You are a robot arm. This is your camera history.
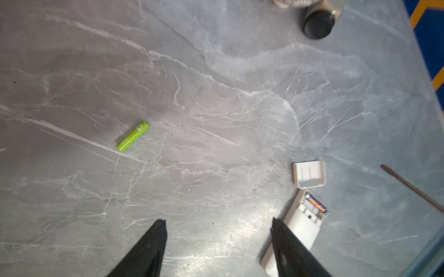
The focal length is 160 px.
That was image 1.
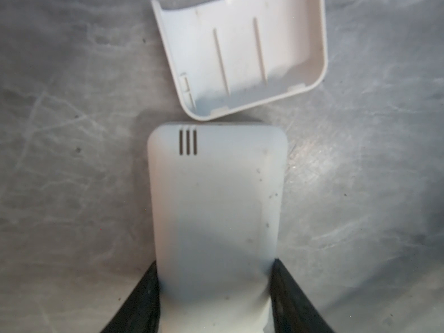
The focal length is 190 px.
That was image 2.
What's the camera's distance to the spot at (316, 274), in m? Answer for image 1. 0.062 m
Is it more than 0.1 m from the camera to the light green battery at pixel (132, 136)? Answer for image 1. Yes
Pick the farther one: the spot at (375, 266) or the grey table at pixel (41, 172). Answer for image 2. The spot at (375, 266)
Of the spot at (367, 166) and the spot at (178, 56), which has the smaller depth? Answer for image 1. The spot at (178, 56)
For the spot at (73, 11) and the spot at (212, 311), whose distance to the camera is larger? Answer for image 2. The spot at (212, 311)
